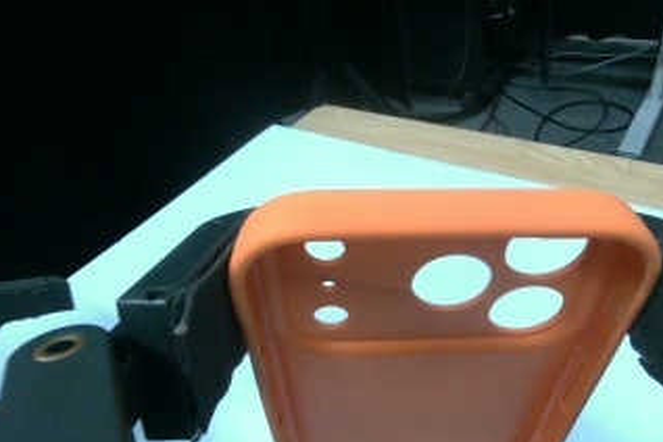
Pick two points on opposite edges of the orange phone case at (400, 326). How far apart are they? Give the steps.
Actual size ≈ 6.9 cm
Endpoints: (244, 326), (628, 326)
Size in pixels = 628 - 244 = 384 px
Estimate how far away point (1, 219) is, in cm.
78.1
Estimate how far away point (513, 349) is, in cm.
9.4
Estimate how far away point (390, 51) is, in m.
1.545
